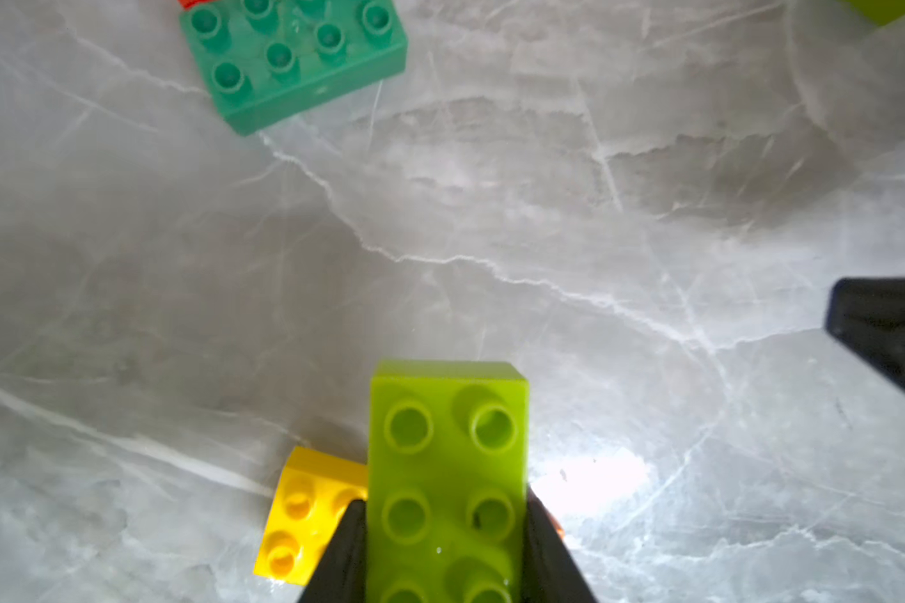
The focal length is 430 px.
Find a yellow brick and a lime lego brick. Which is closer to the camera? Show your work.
Yellow brick: pixel (323, 481), depth ≈ 13.5 cm
Lime lego brick: pixel (446, 444), depth ≈ 8.3 cm
Compare the depths: 8.3 < 13.5
Closer: lime lego brick
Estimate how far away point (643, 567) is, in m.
0.171
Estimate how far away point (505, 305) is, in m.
0.163
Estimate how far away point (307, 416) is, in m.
0.153
